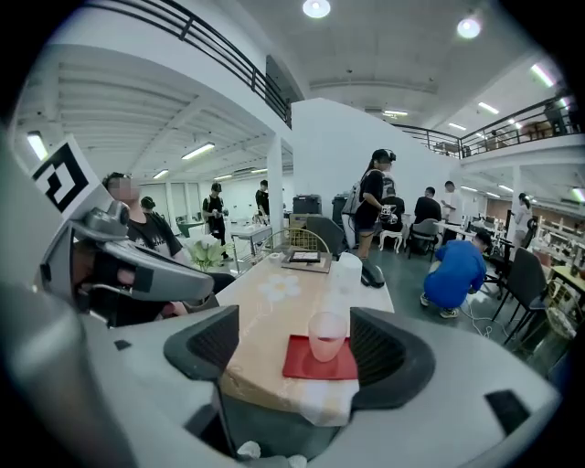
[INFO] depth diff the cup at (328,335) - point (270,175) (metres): -2.34
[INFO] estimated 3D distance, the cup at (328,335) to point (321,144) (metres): 3.57
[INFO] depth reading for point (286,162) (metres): 3.87
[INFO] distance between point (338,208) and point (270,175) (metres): 1.50
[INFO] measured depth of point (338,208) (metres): 2.59
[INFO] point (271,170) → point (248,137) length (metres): 1.22
